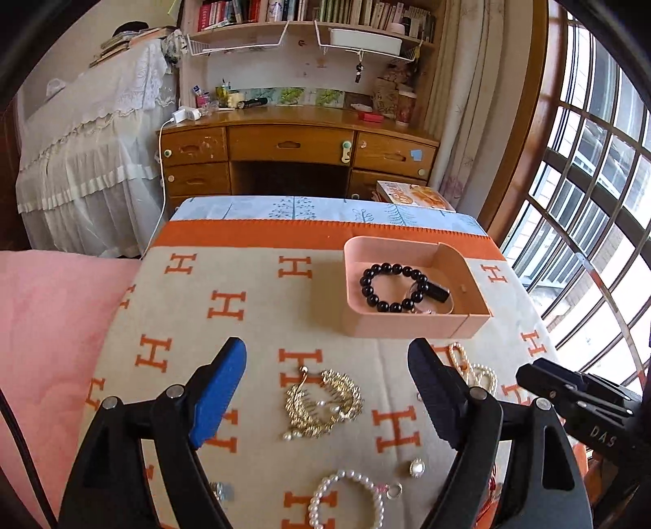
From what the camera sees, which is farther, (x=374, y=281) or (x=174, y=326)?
(x=374, y=281)

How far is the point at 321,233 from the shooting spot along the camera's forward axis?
40.4 cm

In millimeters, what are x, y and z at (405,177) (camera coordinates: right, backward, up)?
(340, -945, 413)

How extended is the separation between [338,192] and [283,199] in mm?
714

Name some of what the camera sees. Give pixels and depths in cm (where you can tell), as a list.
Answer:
- black bead bracelet (391, 287)
- wooden desk (293, 147): 86.6 cm
- blanket (244, 293): 30.5 cm
- pearl necklace (472, 366)
- gold hair comb (324, 403): 21.9 cm
- pink quilt (49, 326)

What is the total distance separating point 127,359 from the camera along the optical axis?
0.707 feet

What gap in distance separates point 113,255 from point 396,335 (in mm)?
1486

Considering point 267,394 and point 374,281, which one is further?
point 374,281

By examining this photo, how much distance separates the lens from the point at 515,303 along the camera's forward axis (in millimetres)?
332

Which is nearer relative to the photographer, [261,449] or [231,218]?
[261,449]

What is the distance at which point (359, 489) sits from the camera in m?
0.160

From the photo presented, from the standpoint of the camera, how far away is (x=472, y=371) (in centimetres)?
24.7

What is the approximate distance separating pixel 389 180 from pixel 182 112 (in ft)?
3.159

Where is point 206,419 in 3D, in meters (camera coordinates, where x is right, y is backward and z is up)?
(-0.038, -0.064, -0.046)

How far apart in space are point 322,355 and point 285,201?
326 millimetres

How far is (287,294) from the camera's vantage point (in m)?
0.310

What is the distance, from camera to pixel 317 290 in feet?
1.051

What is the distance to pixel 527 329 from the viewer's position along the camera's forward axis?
0.294 m
